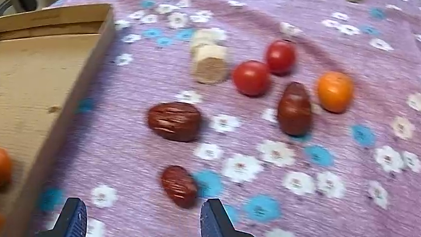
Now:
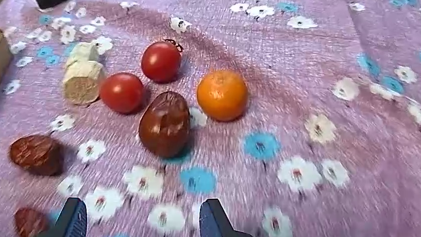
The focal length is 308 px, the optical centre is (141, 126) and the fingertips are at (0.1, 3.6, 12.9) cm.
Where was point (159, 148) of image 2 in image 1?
[292, 126]
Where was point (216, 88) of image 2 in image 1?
[334, 85]
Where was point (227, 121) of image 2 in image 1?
[336, 112]
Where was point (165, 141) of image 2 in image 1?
[300, 120]
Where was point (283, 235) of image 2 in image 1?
[383, 201]
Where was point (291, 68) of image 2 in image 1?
[377, 80]
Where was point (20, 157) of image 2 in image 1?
[163, 120]
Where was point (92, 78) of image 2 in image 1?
[225, 61]
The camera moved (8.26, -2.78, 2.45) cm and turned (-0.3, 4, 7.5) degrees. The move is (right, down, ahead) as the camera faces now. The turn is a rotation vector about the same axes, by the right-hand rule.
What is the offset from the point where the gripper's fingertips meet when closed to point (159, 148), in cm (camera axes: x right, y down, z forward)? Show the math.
In image 1: (292, 126)
Lens distortion: too large to triangulate
Estimated depth: about 18.3 cm
Right of the camera = (x - centre x) * depth / focal length = (159 - 141) * 18.3 / 308 = 1.1 cm
Down from the camera = (y - centre y) * depth / focal length = (148 - 126) * 18.3 / 308 = 1.3 cm
From the fingertips = (right, down, depth) - fingertips = (1.1, 1.3, 18.3) - (0.1, 3.6, 12.9) = (1.0, -2.3, 5.4) cm
Would closing now pinch that exact spot? no
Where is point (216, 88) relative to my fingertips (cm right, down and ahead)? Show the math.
In image 1: (334, 85)
Lens distortion: too large to triangulate
Estimated depth: about 18.8 cm
Right of the camera = (x - centre x) * depth / focal length = (216 - 141) * 18.8 / 308 = 4.6 cm
Down from the camera = (y - centre y) * depth / focal length = (88 - 126) * 18.8 / 308 = -2.3 cm
From the fingertips = (right, down, depth) - fingertips = (4.6, -2.3, 18.8) - (0.1, 3.6, 12.9) = (4.5, -5.9, 5.9) cm
Would closing now pinch that exact spot? no
